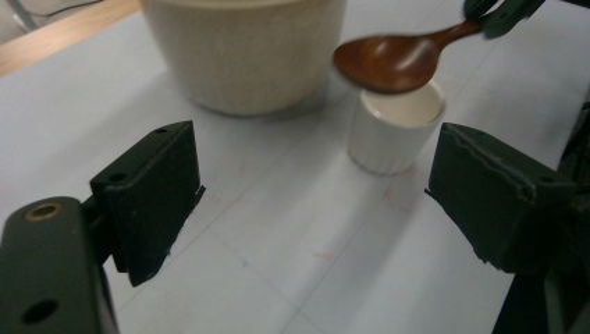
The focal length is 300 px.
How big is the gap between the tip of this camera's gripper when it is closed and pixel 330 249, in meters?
0.14

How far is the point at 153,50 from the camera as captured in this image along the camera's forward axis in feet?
1.16

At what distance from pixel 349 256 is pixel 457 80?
0.790 ft

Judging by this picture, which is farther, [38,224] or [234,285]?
[234,285]

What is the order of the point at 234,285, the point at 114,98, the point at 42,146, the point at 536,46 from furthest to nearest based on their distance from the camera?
the point at 536,46
the point at 114,98
the point at 42,146
the point at 234,285

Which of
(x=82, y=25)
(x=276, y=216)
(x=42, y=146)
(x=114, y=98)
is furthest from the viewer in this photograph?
(x=82, y=25)

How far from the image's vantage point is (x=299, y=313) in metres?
0.20

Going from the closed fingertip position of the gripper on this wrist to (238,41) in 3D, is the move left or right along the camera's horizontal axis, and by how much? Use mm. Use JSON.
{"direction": "left", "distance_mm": 43}

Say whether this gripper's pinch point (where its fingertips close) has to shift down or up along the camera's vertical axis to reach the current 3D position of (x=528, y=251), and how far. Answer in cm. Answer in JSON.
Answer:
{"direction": "down", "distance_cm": 2.5}

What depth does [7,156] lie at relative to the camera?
10.50 inches

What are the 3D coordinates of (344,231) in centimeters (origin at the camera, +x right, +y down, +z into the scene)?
(3.9, 5.0, 23.7)

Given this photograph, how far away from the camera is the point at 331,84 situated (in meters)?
0.33

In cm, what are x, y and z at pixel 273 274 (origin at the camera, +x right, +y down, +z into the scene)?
(-1.6, 7.8, 21.8)

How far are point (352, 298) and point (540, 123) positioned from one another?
0.27 metres

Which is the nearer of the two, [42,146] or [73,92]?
[42,146]

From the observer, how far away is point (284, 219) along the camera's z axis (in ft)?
0.79

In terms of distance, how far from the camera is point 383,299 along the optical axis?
209mm

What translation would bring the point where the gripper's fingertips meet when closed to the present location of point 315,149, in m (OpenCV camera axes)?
(0.014, -0.012, 0.171)

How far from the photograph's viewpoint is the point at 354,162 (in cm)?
27.3

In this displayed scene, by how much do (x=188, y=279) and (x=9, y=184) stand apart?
7.09 inches

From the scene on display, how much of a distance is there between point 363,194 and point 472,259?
94 millimetres

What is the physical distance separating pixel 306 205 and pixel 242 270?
71 millimetres

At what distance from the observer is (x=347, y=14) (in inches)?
15.67

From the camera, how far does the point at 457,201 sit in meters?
0.09

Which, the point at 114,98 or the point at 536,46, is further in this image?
the point at 536,46

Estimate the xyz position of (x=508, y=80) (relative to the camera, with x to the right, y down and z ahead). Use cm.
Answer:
(24.0, -9.8, 33.8)

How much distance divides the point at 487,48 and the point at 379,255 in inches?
12.21
